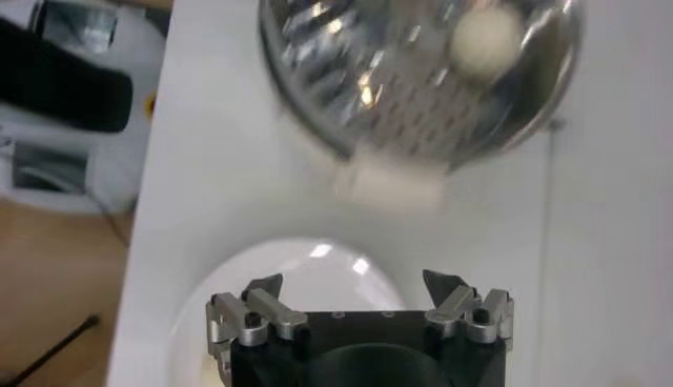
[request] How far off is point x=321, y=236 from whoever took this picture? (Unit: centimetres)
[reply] 47.6
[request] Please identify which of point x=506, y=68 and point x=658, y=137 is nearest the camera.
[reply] point x=506, y=68
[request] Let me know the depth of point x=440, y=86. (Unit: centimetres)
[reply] 36.3
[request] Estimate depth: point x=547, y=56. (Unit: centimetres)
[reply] 33.1
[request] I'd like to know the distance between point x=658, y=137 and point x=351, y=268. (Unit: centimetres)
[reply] 44.4
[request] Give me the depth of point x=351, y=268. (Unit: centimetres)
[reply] 46.2
